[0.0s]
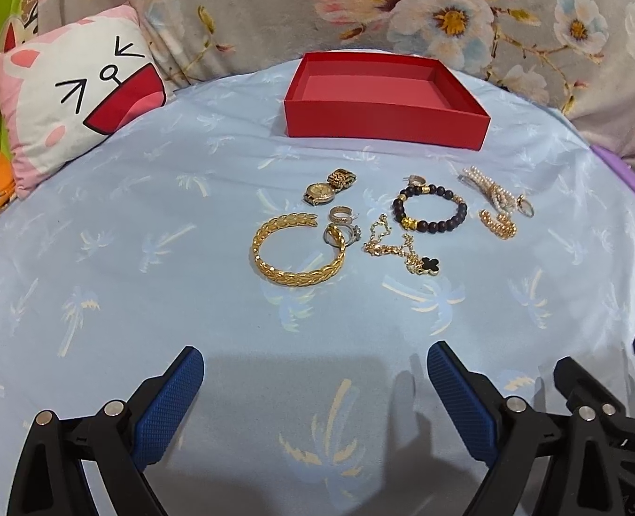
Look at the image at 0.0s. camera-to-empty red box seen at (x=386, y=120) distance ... 11.4 inches
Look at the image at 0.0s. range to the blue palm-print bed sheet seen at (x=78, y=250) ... 7.4 inches
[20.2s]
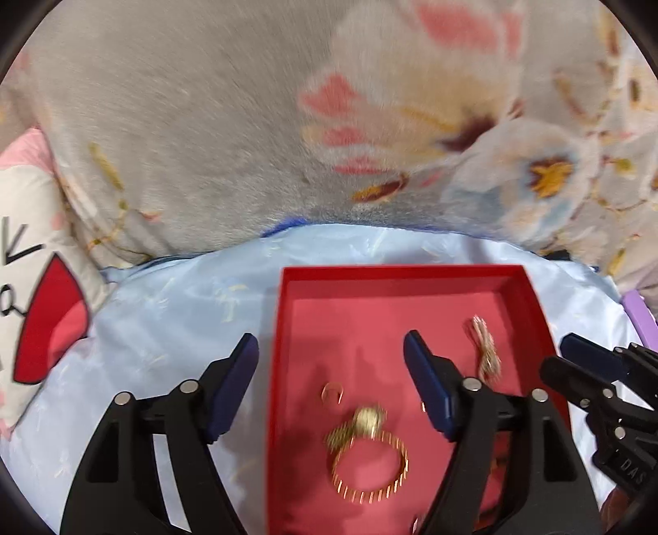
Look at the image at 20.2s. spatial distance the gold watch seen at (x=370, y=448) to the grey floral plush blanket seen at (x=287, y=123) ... 10.3 inches
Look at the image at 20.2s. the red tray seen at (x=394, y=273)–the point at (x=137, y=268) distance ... 12.7 inches
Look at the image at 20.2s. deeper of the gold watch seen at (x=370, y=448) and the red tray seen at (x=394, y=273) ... the red tray
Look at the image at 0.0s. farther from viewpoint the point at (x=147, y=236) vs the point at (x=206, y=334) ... the point at (x=147, y=236)
